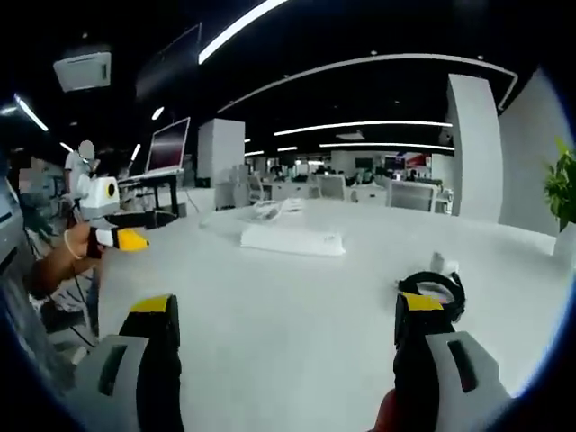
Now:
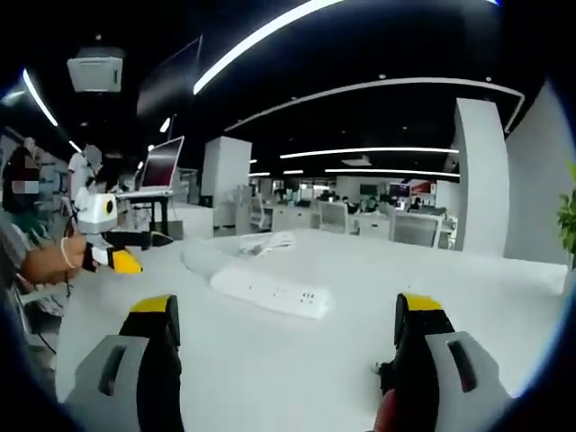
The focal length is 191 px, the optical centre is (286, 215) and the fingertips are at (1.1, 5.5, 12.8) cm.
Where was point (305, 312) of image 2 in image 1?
[327, 251]
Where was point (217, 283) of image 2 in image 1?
[246, 238]
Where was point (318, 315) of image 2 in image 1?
[338, 253]
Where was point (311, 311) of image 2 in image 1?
[333, 250]
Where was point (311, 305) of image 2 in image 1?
[332, 245]
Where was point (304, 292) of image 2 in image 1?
[325, 236]
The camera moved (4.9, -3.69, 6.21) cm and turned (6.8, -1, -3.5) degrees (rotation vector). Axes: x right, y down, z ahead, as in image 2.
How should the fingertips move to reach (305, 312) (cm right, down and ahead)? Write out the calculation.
Same point in image 1: (327, 251)
Lens distortion: too large to triangulate
Depth ≈ 26.4 cm
Right of the camera ≈ 2.9 cm
Down from the camera ≈ 14.9 cm
From the fingertips = (right, down, depth) - fingertips = (2.9, 14.9, 26.4) - (1.1, 5.5, 12.8) = (1.8, 9.4, 13.6) cm
Would closing now pinch that exact spot? no
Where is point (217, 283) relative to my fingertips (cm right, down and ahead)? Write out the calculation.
Same point in image 1: (246, 238)
Lens distortion: too large to triangulate
Depth ≈ 32.0 cm
Right of the camera ≈ -12.9 cm
Down from the camera ≈ 12.7 cm
From the fingertips = (right, down, depth) - fingertips = (-12.9, 12.7, 32.0) - (1.1, 5.5, 12.8) = (-14.0, 7.2, 19.2) cm
Would closing now pinch that exact spot? no
